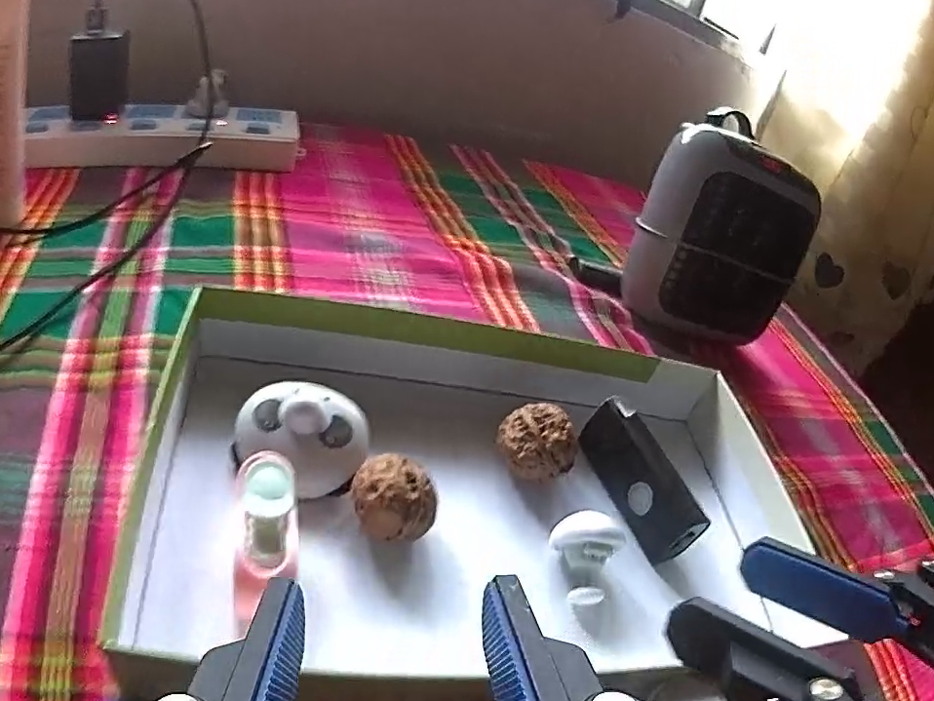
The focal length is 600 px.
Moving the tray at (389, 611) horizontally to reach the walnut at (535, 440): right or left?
Right.
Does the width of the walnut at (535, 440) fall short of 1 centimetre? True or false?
False.
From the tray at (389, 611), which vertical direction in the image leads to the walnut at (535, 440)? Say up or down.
Up.
